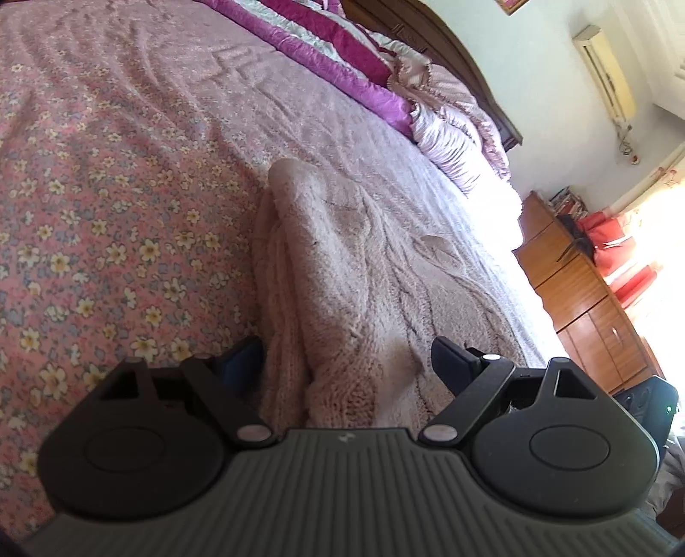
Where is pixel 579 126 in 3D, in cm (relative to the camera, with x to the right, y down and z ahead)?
(186.2, -109.8, 187.5)

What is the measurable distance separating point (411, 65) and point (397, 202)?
1.293 m

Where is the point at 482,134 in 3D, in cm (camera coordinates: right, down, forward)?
(62.0, -58.8, 128.6)

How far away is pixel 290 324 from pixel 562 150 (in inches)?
108.49

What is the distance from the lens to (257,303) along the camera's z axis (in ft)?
0.534

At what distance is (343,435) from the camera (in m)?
0.062

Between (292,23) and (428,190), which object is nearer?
(428,190)

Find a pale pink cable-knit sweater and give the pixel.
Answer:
(363,274)

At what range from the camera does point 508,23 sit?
57.28 inches

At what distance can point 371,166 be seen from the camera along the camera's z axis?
51.6cm

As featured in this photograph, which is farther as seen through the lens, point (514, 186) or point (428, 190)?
point (514, 186)

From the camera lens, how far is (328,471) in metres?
0.052

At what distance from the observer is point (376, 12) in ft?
4.773

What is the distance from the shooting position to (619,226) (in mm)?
1599

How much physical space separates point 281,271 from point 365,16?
194.6 cm

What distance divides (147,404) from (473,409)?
0.081 meters

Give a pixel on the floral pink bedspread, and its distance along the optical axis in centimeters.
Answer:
[107,206], 13.0 centimeters

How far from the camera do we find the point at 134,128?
0.177 m

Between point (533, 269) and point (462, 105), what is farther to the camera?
point (533, 269)
